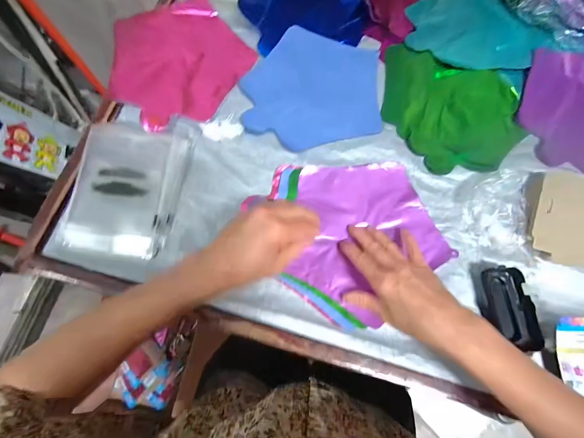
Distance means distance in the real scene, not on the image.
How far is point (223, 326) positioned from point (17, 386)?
0.19 m

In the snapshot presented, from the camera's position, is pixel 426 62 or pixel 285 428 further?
pixel 426 62

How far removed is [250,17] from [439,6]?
362mm

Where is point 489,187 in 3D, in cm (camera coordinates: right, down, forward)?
(29.8, -4.7, 41.8)

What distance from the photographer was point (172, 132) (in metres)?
0.44

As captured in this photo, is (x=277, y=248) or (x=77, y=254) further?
(x=77, y=254)

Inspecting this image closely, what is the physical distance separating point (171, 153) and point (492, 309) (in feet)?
1.71

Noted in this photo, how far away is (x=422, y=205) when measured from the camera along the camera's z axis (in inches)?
16.66

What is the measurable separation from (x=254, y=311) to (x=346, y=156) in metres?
0.27

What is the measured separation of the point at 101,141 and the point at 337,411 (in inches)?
19.46

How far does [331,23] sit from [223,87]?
23.4 centimetres

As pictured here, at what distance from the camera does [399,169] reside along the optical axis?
1.432 feet

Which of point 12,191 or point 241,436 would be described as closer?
point 241,436

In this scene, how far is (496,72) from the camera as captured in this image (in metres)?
0.51

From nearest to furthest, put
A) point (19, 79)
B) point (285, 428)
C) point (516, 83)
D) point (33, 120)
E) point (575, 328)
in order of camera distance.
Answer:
1. point (285, 428)
2. point (575, 328)
3. point (516, 83)
4. point (33, 120)
5. point (19, 79)

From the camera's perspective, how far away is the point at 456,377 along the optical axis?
13.68 inches

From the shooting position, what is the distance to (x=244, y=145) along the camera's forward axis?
441 mm

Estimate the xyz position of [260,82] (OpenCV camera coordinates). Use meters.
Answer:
(-0.053, -0.231, 0.467)

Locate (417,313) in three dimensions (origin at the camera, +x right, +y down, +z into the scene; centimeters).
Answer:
(13.9, 10.5, 30.6)

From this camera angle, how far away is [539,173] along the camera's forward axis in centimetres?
43.8

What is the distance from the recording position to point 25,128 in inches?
32.72

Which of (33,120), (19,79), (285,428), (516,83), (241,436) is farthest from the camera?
(19,79)

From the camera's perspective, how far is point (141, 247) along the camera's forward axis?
0.38m
